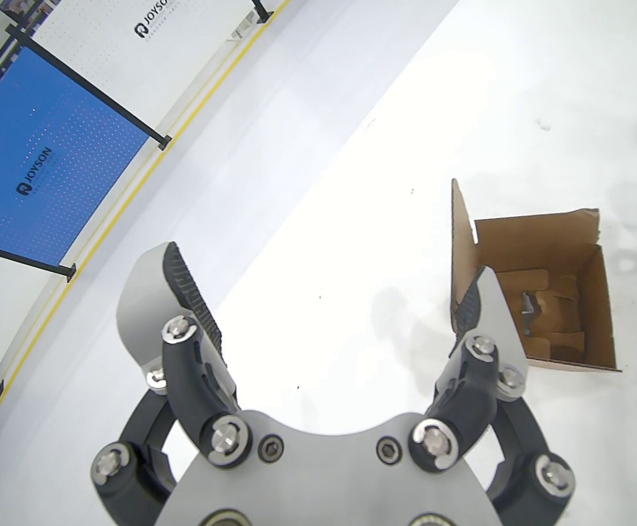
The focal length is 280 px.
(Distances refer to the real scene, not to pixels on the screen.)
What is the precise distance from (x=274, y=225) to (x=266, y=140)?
2.066 feet

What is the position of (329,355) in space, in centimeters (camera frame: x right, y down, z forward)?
(1.3, 10.8, 32.6)

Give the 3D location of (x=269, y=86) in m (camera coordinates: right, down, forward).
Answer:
(-0.346, -1.225, 1.891)

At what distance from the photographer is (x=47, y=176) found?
2012 mm

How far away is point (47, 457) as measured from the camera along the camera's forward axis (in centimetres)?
169.5

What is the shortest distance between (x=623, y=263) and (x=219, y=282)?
1.496m

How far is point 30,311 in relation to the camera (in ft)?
7.716

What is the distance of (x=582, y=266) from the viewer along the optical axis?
217 mm

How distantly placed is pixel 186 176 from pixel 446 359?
2.157 metres

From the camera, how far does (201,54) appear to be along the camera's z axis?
2.264 metres

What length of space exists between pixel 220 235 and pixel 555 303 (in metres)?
1.582

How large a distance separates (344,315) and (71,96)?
2.648 metres

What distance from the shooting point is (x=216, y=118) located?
2073mm

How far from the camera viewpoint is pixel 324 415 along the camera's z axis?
305 mm

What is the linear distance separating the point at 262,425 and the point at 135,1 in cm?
287.7

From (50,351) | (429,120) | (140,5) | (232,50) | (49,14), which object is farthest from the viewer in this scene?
(232,50)

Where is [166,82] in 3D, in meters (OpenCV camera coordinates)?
(-1.252, -1.484, 2.215)

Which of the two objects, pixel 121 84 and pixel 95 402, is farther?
pixel 121 84

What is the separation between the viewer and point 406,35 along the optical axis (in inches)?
56.52

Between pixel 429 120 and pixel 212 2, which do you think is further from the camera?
pixel 212 2

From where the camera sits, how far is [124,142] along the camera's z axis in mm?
2234

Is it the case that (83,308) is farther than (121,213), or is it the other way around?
(121,213)

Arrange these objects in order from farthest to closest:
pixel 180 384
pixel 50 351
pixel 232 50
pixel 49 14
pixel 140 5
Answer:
pixel 232 50, pixel 50 351, pixel 140 5, pixel 49 14, pixel 180 384
